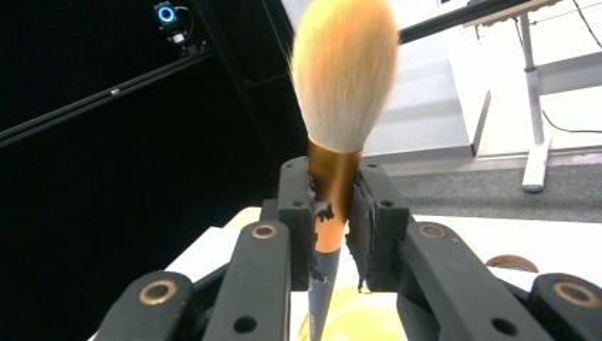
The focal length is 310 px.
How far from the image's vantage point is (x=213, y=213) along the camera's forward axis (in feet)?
4.700

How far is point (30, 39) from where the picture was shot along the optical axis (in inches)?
38.23

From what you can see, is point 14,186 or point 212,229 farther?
point 14,186

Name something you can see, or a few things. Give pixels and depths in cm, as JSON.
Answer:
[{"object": "makeup brush", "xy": [344, 78], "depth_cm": 7.8}]

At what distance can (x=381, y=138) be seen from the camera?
70.83 inches

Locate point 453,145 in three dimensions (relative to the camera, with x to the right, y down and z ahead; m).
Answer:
(0.799, -0.128, 1.605)

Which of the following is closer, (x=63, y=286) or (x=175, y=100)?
(x=63, y=286)

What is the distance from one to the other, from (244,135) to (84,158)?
0.678 meters

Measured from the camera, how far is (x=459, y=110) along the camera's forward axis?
1.499 metres

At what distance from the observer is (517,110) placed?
69.52 inches

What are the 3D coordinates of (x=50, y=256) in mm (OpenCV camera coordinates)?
(-818, 283, 1001)

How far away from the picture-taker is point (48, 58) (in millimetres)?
1003

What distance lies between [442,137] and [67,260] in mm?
1704

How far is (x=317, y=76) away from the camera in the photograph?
79mm

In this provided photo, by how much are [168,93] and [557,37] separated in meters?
1.649

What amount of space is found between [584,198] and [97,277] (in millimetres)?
1780

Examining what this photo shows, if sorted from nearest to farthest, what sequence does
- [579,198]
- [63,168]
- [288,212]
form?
[288,212], [63,168], [579,198]

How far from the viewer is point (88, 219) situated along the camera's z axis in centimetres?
107.6
